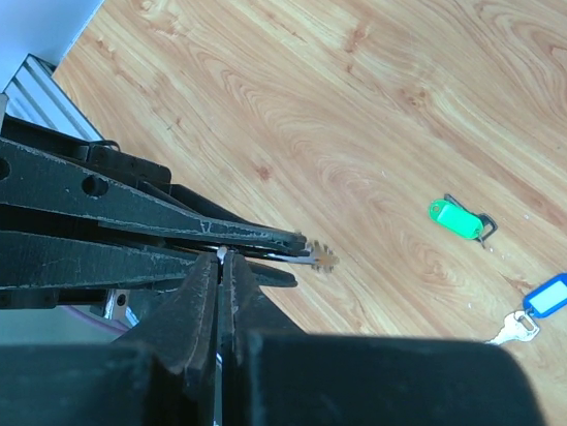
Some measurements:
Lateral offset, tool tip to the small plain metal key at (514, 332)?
right 0.265 m

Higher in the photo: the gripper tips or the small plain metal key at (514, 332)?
the gripper tips

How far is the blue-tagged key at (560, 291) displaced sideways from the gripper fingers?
right 0.295 m

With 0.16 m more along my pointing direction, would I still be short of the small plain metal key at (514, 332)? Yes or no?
no

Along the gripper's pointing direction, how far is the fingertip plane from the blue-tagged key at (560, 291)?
approximately 0.104 m

